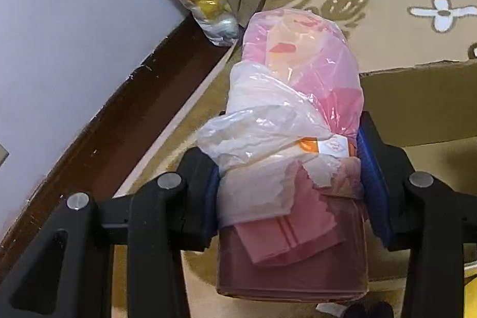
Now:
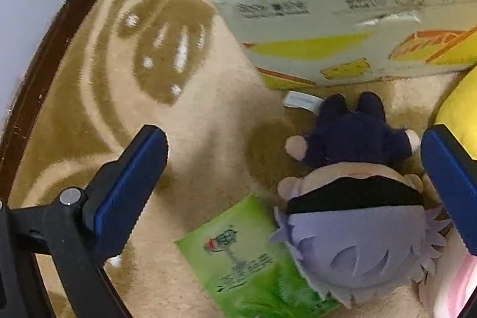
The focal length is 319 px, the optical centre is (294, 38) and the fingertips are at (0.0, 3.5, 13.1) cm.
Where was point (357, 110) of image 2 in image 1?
[373, 317]
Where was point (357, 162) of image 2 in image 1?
out of view
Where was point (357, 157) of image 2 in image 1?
out of view
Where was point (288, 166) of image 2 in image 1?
out of view
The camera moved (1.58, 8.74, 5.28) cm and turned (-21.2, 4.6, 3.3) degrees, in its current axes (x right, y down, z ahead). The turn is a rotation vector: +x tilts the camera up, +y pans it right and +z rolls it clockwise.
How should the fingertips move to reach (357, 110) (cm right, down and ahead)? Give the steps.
Match in image 1: (373, 317)
Lens distortion: too large to triangulate
Depth by eye ≈ 17.6 cm
Right of the camera ≈ 3.6 cm
Down from the camera ≈ 4.1 cm
Offset = (right, down, depth) - fingertips = (3.6, 4.1, 17.6) - (0.0, 3.5, 13.1) = (3.6, 0.6, 4.5) cm
Between the fingers? no
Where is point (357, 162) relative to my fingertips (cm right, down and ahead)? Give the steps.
Match in image 1: out of view, so can't triangulate
Depth by eye ≈ 14.5 cm
Right of the camera ≈ 3.1 cm
Down from the camera ≈ 6.1 cm
Offset = (right, down, depth) - fingertips = (3.1, 6.1, 14.5) - (0.0, 3.5, 13.1) = (3.1, 2.6, 1.4) cm
Between the fingers? no
